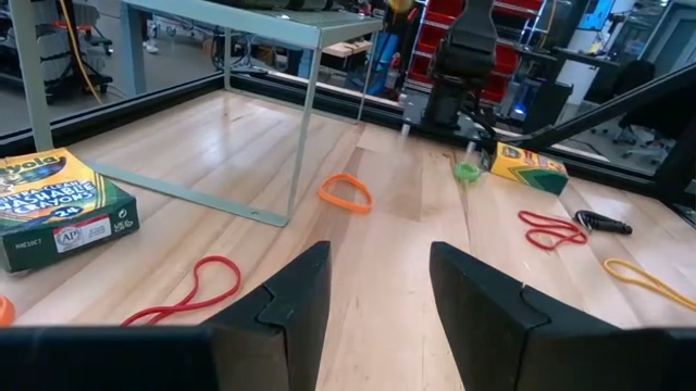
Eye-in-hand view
How far sideways must you move the gripper to be aligned with the box seen at (x=66, y=210)? No need to be exact. Reply in plain English. Answer: 19 centimetres left to line up with the box seen at (x=66, y=210).
depth from camera for the box seen at (x=66, y=210)
No need to be exact. Reply in plain English. Answer: Roughly 22 centimetres.
